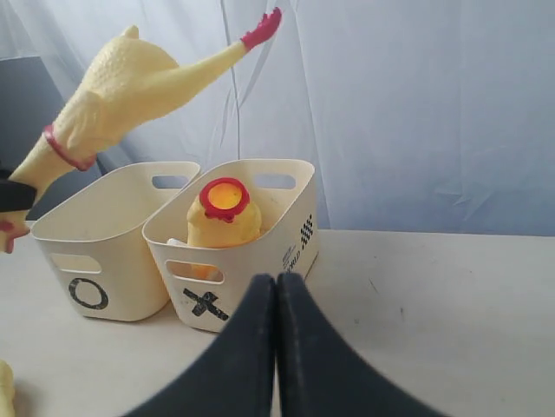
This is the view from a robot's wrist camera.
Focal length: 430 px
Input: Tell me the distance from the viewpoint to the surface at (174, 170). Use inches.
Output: Close to 29.0 inches.
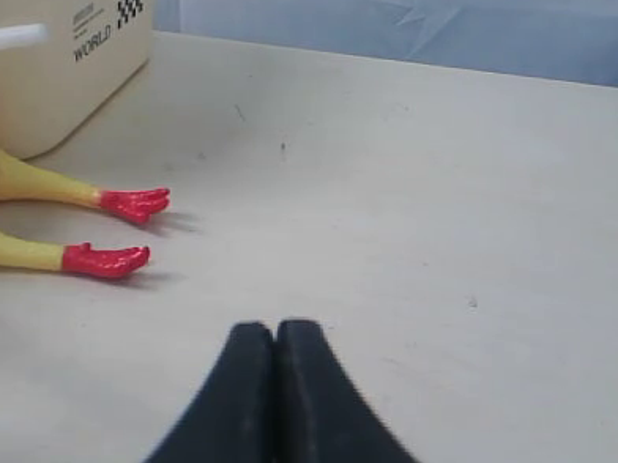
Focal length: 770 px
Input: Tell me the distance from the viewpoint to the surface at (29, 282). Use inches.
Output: Close to 15.7 inches.
